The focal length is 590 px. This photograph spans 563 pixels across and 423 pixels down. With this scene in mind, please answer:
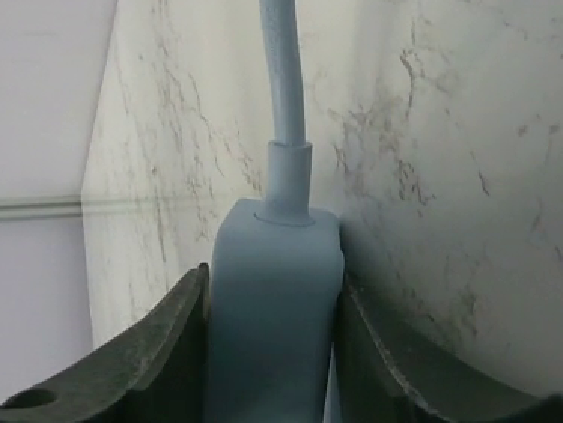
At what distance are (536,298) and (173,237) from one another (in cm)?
26.2

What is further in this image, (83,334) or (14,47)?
(83,334)

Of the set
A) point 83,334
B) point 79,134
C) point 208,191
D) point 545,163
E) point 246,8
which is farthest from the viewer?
point 83,334

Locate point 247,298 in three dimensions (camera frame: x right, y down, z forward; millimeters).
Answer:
(-7, 18, 123)

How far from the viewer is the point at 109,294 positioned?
65.6 centimetres

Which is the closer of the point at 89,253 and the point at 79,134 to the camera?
the point at 79,134

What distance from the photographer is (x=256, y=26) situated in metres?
0.203

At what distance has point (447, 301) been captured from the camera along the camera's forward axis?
0.119 meters

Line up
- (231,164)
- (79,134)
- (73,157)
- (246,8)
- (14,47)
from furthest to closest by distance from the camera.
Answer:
(73,157) > (79,134) > (14,47) > (231,164) > (246,8)

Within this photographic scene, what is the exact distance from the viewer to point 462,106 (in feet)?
0.363

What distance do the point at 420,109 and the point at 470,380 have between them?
6.2 centimetres

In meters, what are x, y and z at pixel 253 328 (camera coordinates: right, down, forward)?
(-0.006, 0.025, 0.124)

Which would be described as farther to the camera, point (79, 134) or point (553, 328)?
point (79, 134)

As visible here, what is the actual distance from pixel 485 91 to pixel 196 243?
207mm

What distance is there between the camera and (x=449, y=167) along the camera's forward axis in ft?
0.379

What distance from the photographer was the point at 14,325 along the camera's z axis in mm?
894

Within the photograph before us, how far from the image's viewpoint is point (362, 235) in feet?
0.484

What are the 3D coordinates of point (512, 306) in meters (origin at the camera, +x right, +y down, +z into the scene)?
(0.040, 0.016, 0.102)

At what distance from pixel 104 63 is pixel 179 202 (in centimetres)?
31.9

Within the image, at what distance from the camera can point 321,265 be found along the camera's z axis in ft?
0.403

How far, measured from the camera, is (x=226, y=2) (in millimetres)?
231

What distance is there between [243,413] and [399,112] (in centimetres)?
7.4

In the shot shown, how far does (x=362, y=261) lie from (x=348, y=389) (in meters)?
0.040
